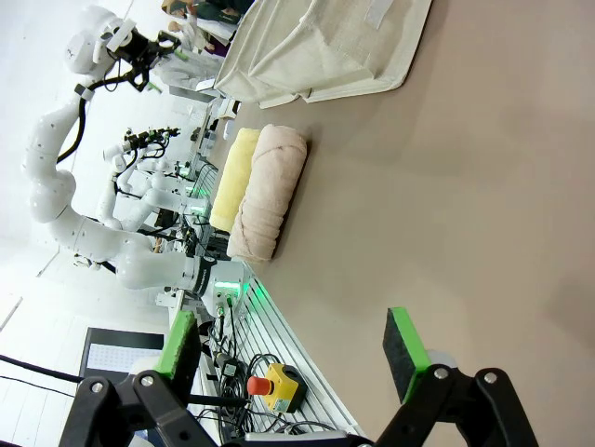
Operator: Give the depth of the peach towel at pixel [271, 191] relative to the camera.
Robot: 48.5 centimeters
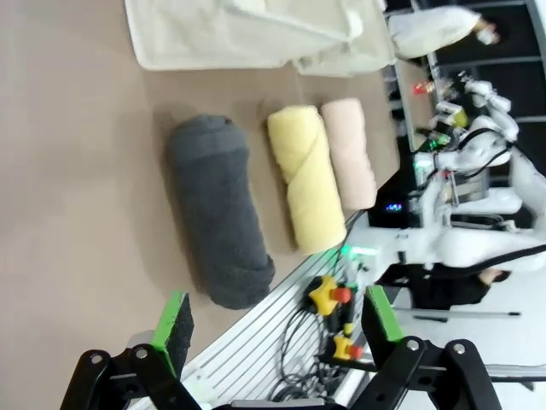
Operator: Give the depth of the grey towel at pixel [217, 218] relative to the camera.
Robot: 28.8 centimeters
